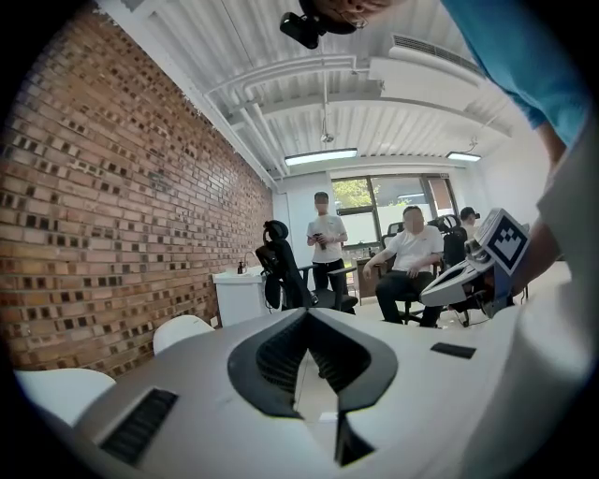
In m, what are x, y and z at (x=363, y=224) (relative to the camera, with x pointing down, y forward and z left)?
(-0.237, 3.126, -1.430)

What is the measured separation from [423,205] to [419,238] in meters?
2.92

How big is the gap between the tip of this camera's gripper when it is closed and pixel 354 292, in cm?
324.8

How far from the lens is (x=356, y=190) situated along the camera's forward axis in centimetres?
324.5

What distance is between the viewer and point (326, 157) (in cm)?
219.5

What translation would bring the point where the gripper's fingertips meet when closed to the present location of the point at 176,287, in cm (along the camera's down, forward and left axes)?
(32.9, 68.1, 91.8)

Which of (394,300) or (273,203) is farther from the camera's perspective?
(273,203)

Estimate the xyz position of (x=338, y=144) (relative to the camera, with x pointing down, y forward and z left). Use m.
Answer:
(-1.802, 2.483, -0.720)

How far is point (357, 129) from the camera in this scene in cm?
207.2

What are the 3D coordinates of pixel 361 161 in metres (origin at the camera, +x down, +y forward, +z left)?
(-1.687, 2.876, -1.361)

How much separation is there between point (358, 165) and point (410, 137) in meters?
1.26

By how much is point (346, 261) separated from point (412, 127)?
304.2cm

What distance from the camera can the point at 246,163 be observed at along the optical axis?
206.7 cm

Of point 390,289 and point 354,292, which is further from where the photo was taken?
point 354,292

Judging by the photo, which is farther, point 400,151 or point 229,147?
point 400,151

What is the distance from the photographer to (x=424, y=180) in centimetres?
301.8

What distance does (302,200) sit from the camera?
3.13m

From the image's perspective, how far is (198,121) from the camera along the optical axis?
1011 millimetres

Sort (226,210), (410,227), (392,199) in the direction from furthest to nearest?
(392,199) → (226,210) → (410,227)

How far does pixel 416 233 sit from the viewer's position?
1.17m

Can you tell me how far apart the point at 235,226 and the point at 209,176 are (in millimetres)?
672

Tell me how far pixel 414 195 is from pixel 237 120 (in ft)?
13.63

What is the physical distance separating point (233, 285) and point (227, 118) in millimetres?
2250

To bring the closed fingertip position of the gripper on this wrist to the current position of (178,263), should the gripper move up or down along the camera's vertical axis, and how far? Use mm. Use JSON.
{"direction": "down", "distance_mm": 158}

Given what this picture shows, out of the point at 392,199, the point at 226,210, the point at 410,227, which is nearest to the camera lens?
the point at 410,227

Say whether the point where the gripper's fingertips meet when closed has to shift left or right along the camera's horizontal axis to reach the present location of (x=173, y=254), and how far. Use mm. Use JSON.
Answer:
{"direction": "left", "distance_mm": 942}

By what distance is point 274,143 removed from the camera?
1.98m
